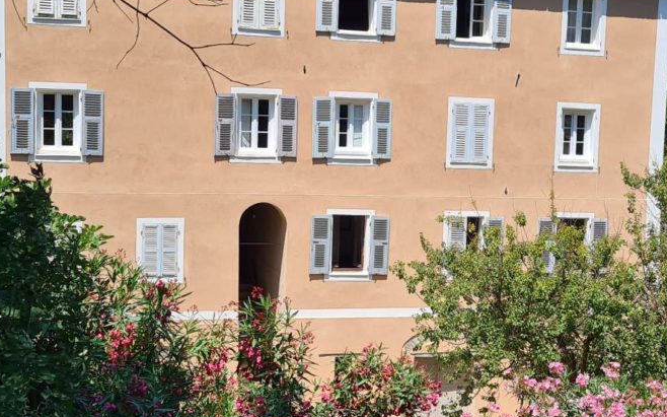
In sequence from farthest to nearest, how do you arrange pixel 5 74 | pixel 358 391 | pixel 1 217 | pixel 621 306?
pixel 5 74 > pixel 621 306 > pixel 358 391 > pixel 1 217

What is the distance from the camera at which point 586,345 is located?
12.8 meters

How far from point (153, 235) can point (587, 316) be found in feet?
34.6

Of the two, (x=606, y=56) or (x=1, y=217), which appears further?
(x=606, y=56)

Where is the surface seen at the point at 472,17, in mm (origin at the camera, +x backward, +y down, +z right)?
(-22349, -4217, 3079)

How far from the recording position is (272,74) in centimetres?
2114

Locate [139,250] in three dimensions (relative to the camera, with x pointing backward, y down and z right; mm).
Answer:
(-20625, 821, -3842)

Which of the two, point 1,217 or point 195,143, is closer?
point 1,217

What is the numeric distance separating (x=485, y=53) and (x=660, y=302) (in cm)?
1065

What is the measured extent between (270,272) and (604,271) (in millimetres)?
9878

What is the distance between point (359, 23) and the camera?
2326cm

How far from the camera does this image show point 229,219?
21.1m

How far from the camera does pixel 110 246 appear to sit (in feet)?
68.2

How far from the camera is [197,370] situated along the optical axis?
7.54m

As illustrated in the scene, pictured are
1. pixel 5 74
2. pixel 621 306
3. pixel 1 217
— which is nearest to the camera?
pixel 1 217

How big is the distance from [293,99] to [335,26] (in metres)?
1.81

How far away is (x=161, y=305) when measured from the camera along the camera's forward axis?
734cm

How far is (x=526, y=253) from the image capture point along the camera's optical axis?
14.3m

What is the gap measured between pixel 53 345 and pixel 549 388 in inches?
160

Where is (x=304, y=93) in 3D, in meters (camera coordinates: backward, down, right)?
(-21.35, -2.39, -0.60)

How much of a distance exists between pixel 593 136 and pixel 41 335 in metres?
18.8

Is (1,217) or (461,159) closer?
(1,217)

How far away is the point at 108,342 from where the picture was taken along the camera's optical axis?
7015 millimetres
